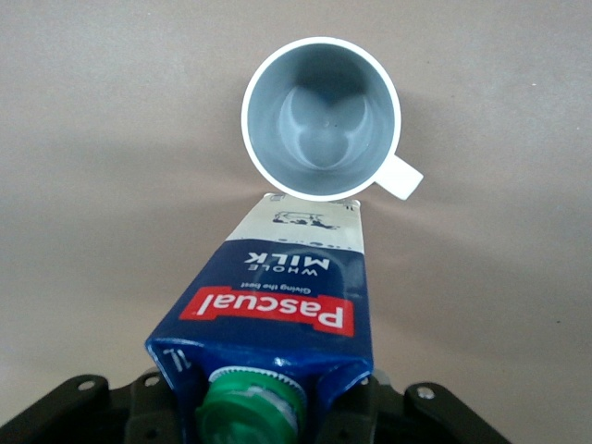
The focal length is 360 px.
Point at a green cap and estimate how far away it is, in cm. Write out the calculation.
Pixel: (250, 407)
Edges: (198, 407), (303, 407)
Size in pixels = 303 - 198 = 105 px
True size ≈ 3.0 cm
Depth = focal length × true size / size in pixels = 360 × 3.0 / 105 = 10.3 cm
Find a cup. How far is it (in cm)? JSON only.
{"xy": [320, 118], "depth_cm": 27.5}
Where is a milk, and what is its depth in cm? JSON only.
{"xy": [277, 305], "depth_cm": 12.0}
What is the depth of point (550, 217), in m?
0.277
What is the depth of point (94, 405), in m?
0.101
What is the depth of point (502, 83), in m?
0.256
